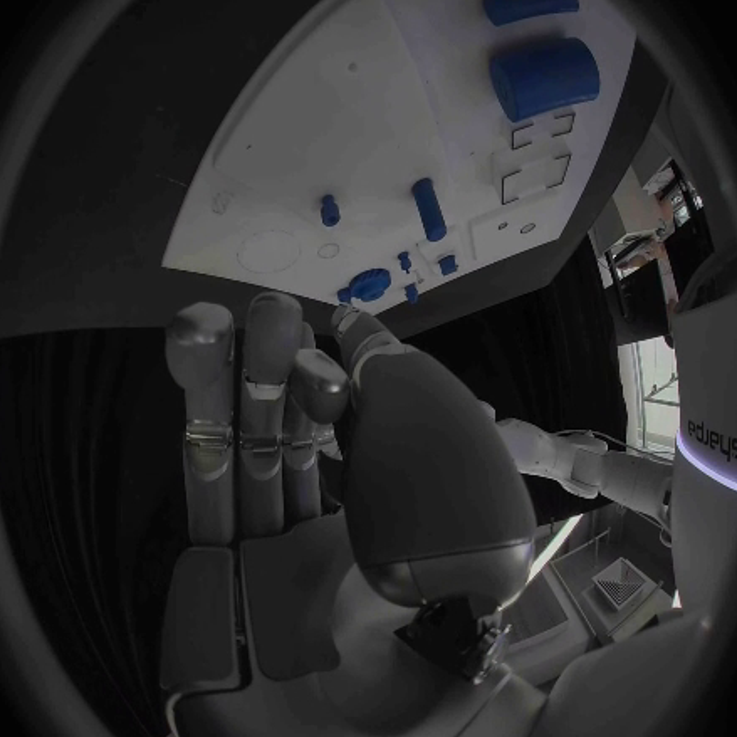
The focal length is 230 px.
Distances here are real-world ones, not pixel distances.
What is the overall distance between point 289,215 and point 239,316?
19.1 centimetres

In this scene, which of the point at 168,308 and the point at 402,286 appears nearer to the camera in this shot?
the point at 168,308

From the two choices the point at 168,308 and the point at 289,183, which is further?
the point at 168,308

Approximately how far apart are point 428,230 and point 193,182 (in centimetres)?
16.2

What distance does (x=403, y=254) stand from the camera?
26.7cm

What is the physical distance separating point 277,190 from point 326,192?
0.033m

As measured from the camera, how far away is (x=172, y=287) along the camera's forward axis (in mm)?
177

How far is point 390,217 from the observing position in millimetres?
179

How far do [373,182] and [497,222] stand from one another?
0.573 ft

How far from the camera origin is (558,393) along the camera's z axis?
1.215 metres

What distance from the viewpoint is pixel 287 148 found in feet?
0.315

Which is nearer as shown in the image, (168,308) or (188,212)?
(188,212)

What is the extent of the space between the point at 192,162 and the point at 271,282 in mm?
154

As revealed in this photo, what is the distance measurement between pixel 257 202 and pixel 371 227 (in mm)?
97

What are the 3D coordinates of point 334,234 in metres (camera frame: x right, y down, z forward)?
(-0.028, -0.094, 0.183)

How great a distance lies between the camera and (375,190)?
145mm

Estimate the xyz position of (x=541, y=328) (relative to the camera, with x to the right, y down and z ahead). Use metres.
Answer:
(1.207, -0.235, 1.306)

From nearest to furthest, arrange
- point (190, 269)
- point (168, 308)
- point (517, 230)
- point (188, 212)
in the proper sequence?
point (188, 212) < point (190, 269) < point (168, 308) < point (517, 230)

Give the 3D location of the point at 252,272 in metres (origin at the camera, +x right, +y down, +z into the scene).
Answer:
(-0.121, -0.082, 0.210)

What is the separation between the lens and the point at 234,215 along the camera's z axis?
137 millimetres

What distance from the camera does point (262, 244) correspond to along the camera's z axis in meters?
0.178

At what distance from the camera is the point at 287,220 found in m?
0.165

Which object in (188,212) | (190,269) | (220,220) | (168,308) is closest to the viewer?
(188,212)
